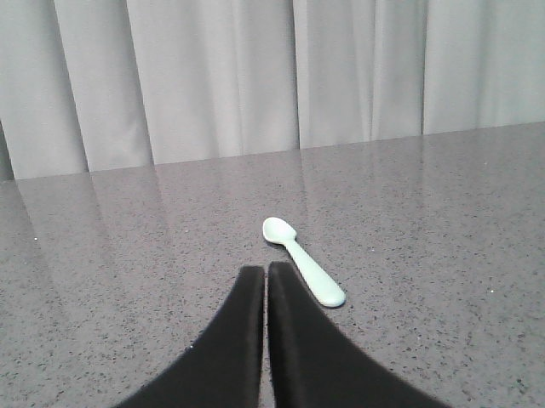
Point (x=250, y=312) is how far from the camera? I'd estimate 9.0 centimeters.
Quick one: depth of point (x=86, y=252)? Close to 46.4 centimeters.
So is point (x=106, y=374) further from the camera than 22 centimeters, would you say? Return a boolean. true
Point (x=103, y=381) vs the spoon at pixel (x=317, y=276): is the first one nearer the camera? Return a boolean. true
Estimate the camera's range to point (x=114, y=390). Estimated at 26.9 centimeters.
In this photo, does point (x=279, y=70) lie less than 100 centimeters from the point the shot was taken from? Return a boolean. true
